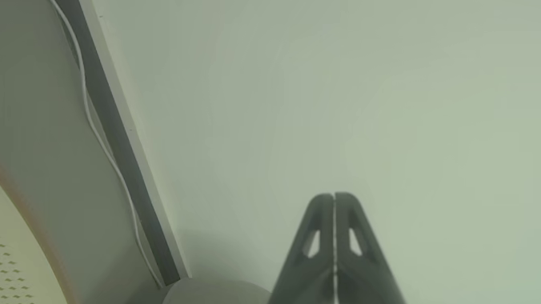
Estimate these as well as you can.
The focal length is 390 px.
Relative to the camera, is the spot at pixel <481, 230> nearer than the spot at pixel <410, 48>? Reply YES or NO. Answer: NO
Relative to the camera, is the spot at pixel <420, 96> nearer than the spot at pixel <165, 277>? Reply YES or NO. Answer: YES
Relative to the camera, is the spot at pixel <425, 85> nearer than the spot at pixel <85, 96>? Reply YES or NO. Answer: YES
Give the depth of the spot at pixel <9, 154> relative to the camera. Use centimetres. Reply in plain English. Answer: Looks like 64.1 centimetres.
